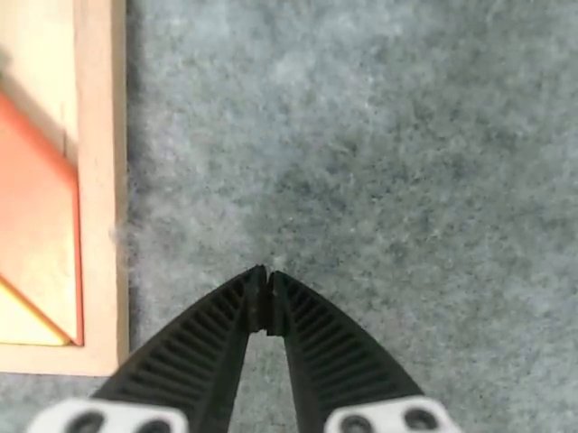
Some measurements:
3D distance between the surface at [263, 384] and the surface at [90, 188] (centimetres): 8.0
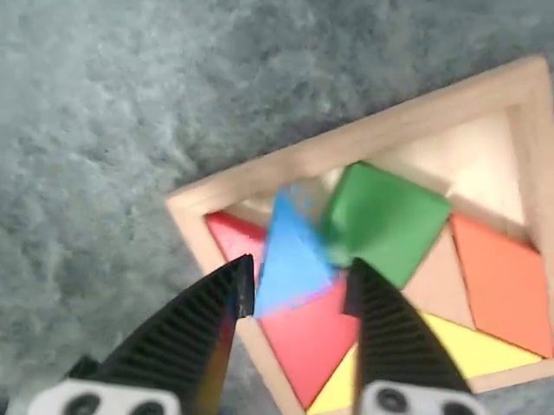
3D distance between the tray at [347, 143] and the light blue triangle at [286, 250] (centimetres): 3.8
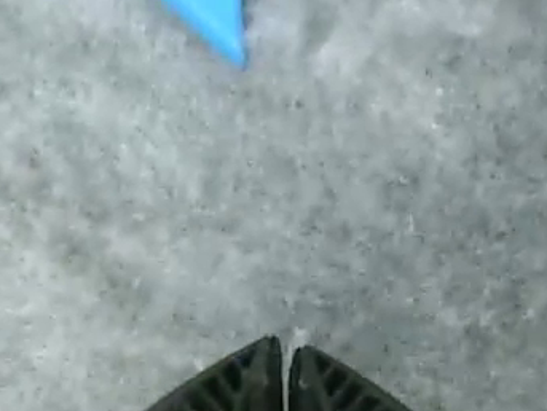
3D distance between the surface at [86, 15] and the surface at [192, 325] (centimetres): 6.4
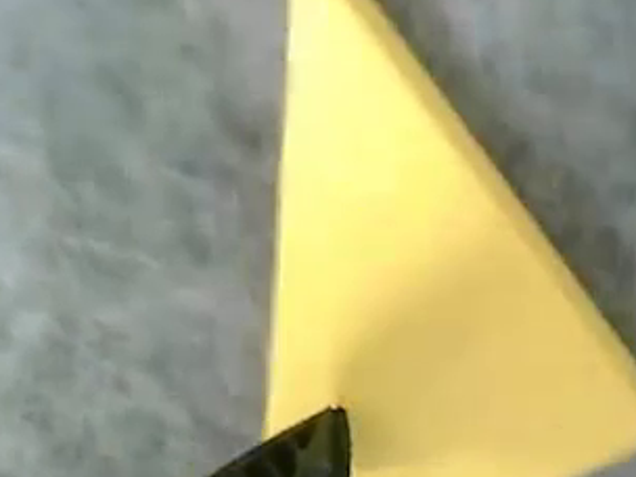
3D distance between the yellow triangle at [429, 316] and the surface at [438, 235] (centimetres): 1.1
